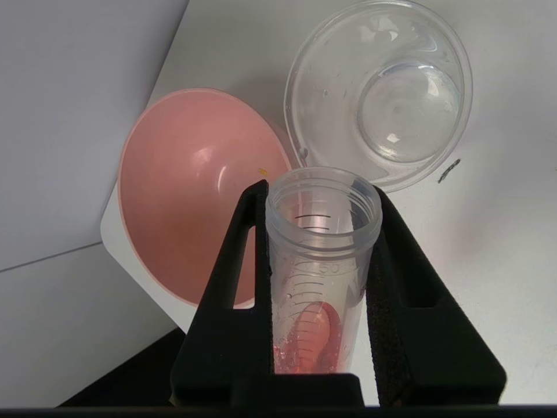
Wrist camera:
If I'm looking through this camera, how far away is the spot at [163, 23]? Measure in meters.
Depth: 0.309 m.
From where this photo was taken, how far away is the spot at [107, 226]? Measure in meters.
Maybe 0.411 m.
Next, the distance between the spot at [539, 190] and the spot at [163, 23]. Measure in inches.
Just about 12.0 in.
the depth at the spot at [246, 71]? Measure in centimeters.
The spot at [246, 71] sits about 30.1 cm away.
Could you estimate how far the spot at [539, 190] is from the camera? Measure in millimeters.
227 mm.
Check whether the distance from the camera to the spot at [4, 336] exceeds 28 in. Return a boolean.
false
